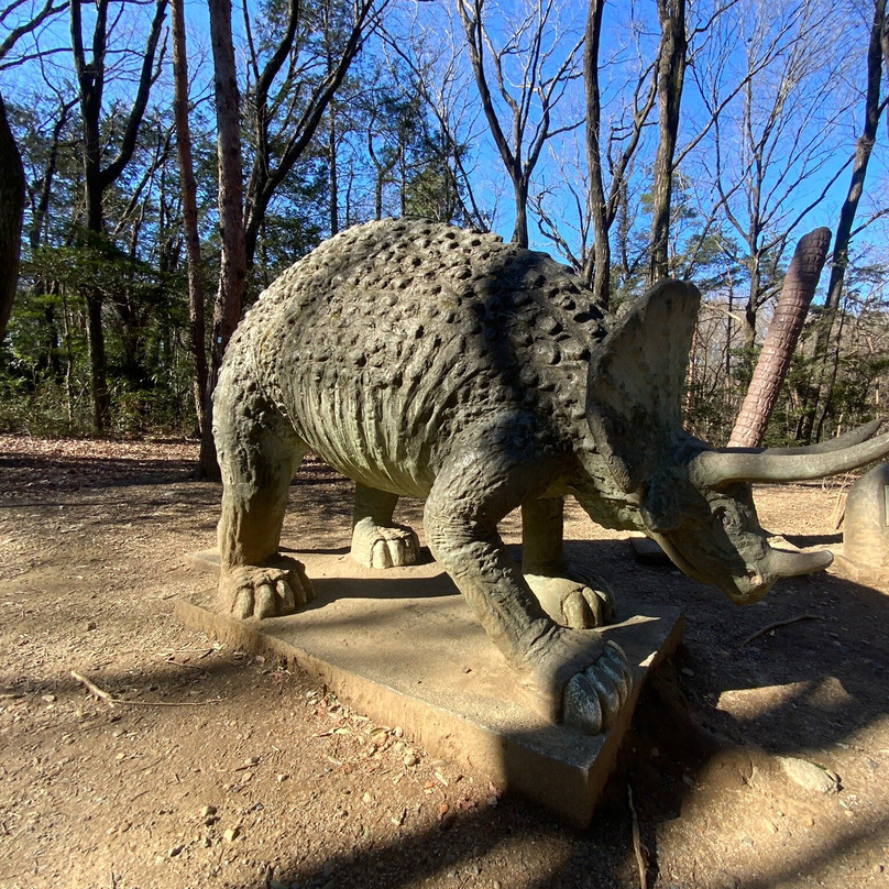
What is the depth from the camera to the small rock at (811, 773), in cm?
204.7
